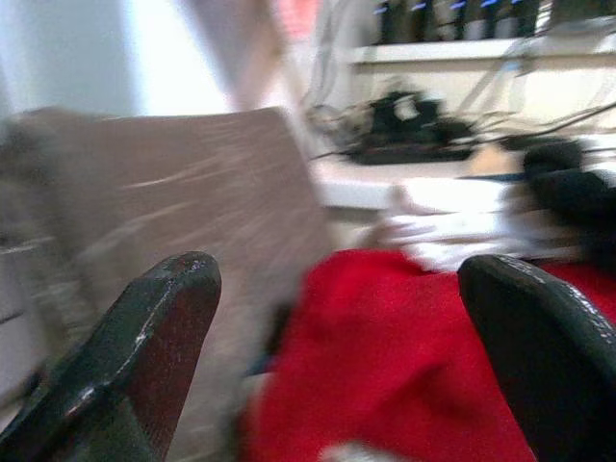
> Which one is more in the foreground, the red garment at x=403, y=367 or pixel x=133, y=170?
the red garment at x=403, y=367
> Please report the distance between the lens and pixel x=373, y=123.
860 mm
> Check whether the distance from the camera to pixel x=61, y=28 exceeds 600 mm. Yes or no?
no
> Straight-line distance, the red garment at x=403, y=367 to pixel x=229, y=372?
150 mm
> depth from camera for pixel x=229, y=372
300 mm
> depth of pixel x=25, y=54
357 mm
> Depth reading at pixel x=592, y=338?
60 mm
